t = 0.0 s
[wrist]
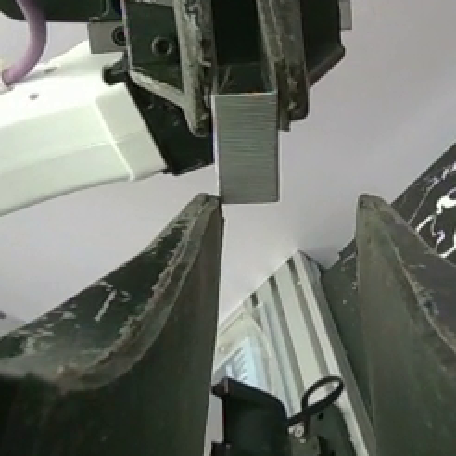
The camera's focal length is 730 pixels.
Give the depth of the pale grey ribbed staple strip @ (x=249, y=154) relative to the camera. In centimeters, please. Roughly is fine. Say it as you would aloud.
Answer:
Fourteen centimetres.
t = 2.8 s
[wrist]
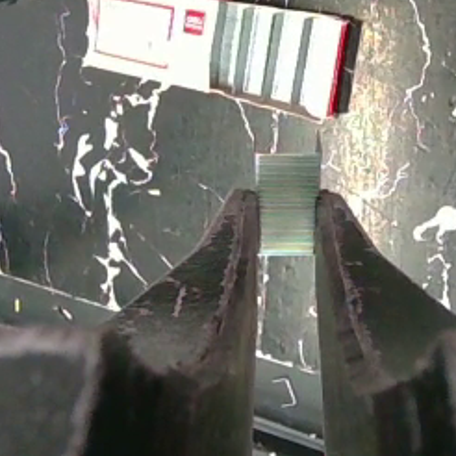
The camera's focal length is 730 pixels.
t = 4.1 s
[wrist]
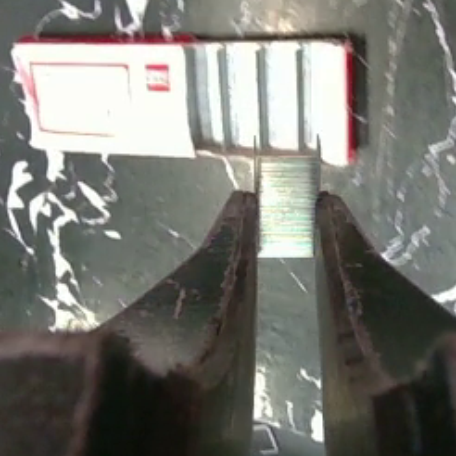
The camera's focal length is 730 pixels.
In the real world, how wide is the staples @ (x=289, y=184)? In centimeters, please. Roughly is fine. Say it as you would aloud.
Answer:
One centimetre.
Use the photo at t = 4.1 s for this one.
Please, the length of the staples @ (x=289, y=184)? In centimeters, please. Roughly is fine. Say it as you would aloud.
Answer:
Two centimetres.
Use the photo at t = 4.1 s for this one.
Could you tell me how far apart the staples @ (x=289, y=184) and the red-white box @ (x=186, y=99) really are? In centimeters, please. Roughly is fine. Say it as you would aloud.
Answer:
Eleven centimetres.
